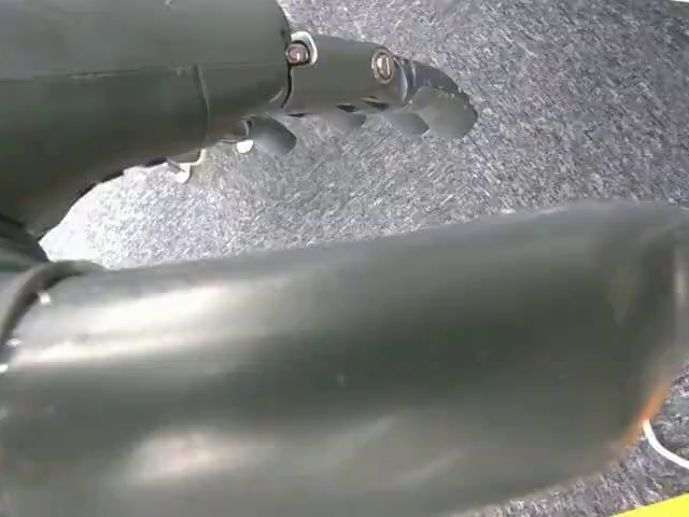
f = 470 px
Q: distance from camera to pixel <533, 169>?
A: 49.6 centimetres
Q: distance from camera to pixel <155, 195>?
A: 83.9 centimetres
Q: distance from camera to pixel <554, 75>?
A: 49.7 centimetres
Q: distance from camera to pixel <335, 136>?
A: 64.6 centimetres
Q: distance from camera to pixel <340, 182>?
A: 63.1 centimetres
